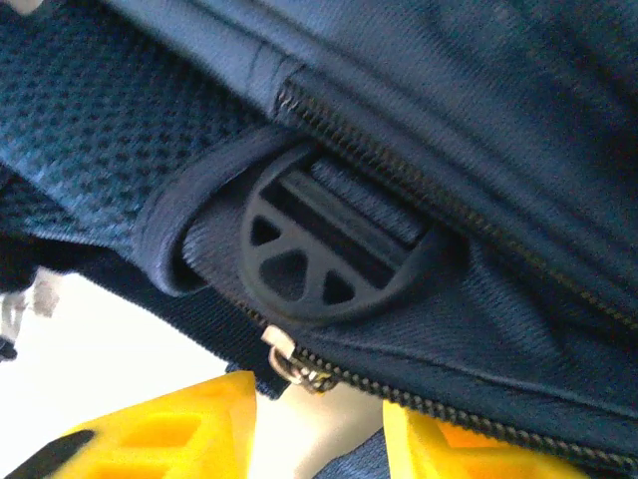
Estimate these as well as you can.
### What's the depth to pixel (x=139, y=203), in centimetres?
approx. 7.2 cm

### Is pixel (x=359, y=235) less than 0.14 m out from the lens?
yep

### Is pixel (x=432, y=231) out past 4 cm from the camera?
yep

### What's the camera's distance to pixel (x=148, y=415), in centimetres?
approx. 7.0 cm

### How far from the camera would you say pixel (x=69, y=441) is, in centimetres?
approx. 6.1 cm

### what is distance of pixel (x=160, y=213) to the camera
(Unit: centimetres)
approx. 7.0 cm

